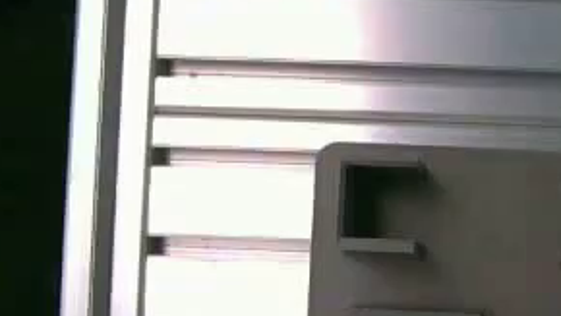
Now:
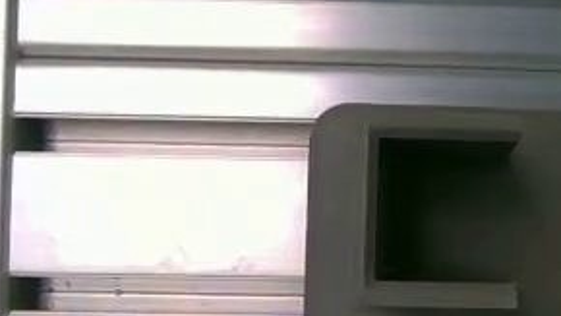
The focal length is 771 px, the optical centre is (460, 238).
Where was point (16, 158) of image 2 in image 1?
[152, 169]
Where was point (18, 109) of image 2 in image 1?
[154, 142]
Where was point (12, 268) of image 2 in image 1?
[149, 232]
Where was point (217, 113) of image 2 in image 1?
[264, 146]
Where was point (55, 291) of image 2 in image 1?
[172, 245]
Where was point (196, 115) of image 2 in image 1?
[252, 147]
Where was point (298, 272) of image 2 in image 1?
[307, 235]
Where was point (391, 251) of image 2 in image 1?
[357, 224]
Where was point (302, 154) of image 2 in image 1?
[311, 169]
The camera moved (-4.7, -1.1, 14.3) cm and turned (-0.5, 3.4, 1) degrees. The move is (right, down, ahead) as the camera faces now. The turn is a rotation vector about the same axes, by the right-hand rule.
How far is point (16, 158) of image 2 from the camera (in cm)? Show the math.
Match in image 1: (152, 169)
Lens distortion: small
Without the rotation = (152, 169) rotated by (0.5, -3.4, -1) degrees = (96, 166)
Shift in x = 96 - 16 = 80 px
Pixels from centre = 96 - 460 = -364 px
Depth = (focal length * move right - pixels from centre * move ahead) / shift = (771 * (-4.7) - (-364) * 14.3) / 80 = (-3623.7 - (-5205.2)) / 80 = 1581.5 / 80 = 19.8 cm
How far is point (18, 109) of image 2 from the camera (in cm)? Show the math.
Match in image 1: (154, 142)
Lens distortion: too large to triangulate
Estimated depth ≈ 19.2 cm
